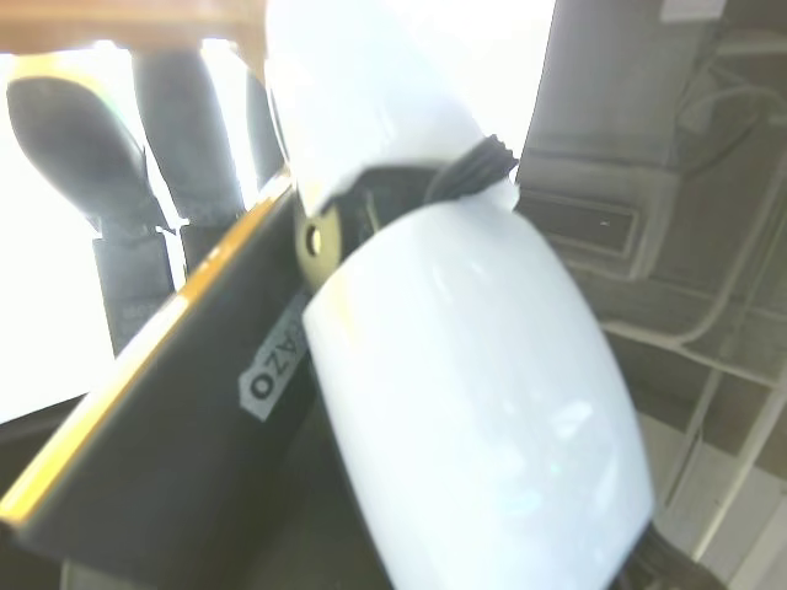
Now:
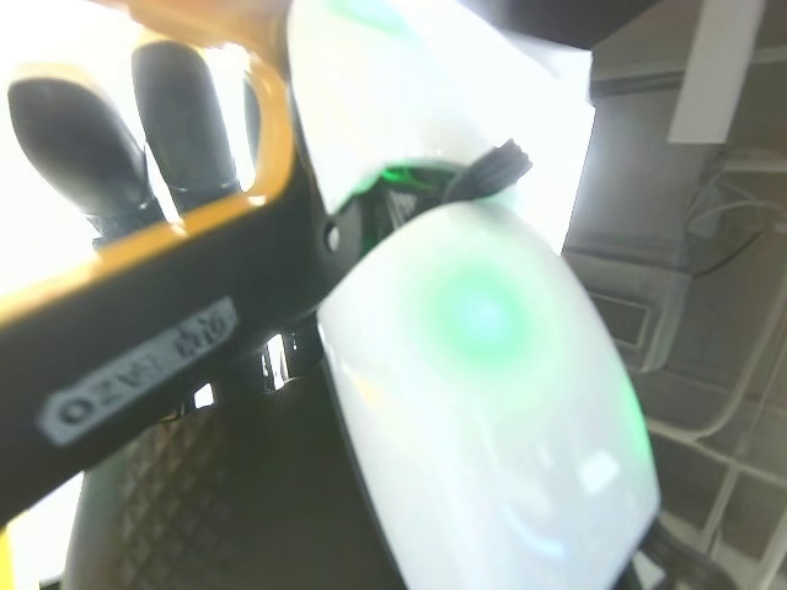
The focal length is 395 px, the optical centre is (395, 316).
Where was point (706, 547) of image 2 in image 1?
[687, 447]
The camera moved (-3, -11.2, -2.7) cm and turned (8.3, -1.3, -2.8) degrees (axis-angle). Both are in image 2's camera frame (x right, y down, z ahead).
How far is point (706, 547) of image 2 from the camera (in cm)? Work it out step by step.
Same point in image 1: (687, 447)
Lens distortion: too large to triangulate
Depth by eye ≈ 170.3 cm
